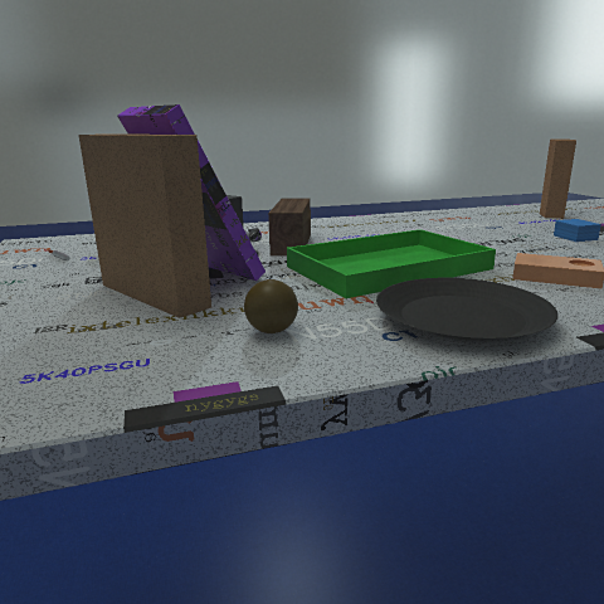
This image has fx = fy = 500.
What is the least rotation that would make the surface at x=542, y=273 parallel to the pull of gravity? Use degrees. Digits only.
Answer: 1
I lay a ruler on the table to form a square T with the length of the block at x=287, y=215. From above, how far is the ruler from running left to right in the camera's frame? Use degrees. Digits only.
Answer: 6
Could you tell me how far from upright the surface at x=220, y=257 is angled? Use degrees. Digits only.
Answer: 28
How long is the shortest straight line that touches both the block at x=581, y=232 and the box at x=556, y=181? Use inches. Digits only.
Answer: 4.5
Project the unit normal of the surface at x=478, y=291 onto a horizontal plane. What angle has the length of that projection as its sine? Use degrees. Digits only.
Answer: 26
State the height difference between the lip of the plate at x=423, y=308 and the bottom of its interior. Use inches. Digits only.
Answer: 0.4
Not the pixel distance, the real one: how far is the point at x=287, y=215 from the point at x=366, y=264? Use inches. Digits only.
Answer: 4.3
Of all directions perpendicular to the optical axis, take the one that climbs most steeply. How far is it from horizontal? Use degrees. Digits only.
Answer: 70
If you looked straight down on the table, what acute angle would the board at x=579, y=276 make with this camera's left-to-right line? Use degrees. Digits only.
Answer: 25
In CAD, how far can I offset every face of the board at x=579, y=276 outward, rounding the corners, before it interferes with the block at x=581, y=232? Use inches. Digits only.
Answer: 6.0
